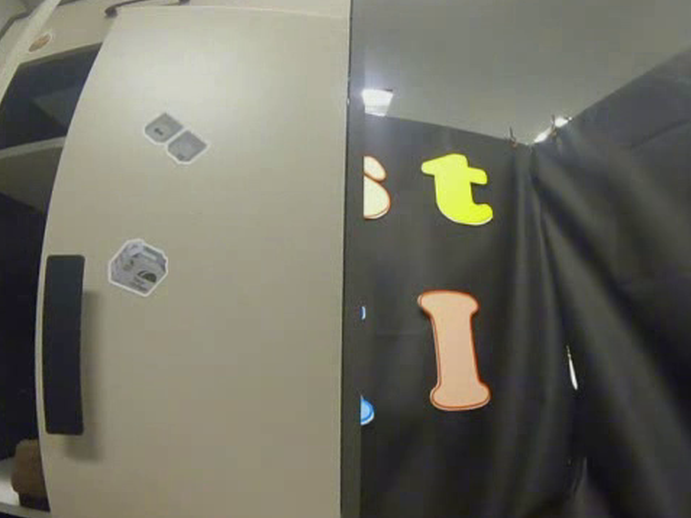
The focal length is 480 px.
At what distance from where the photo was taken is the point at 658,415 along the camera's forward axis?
28.84 inches

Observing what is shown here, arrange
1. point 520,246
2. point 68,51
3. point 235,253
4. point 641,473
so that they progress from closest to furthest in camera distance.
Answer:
point 235,253 < point 68,51 < point 641,473 < point 520,246

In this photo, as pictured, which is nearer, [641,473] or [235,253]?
[235,253]

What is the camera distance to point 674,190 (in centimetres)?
77.9

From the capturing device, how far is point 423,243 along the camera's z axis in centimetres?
120.3

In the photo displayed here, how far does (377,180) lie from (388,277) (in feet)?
1.06

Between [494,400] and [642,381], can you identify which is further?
[494,400]

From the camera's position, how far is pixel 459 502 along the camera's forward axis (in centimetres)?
96.2

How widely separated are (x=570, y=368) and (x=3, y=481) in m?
1.22

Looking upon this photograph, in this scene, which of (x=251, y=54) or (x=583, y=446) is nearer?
(x=251, y=54)

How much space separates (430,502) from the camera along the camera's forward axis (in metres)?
0.96

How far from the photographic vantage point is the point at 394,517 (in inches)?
36.89

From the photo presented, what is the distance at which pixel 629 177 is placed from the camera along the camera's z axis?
0.92 m

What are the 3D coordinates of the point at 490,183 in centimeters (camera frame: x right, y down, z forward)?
(42.7, -27.3, 134.1)

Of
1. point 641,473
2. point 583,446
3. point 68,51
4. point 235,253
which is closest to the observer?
point 235,253

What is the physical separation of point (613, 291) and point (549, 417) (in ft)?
1.29

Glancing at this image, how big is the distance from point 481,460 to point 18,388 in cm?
101.8

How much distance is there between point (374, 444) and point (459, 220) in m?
0.71

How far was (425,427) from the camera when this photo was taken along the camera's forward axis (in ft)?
3.31

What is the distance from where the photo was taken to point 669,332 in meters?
0.75

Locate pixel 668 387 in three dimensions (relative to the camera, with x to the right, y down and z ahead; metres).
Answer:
(0.643, 0.251, 0.727)

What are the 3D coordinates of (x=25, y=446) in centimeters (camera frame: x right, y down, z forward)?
(-33.8, 19.8, 36.1)

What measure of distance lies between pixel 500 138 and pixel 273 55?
120.3cm
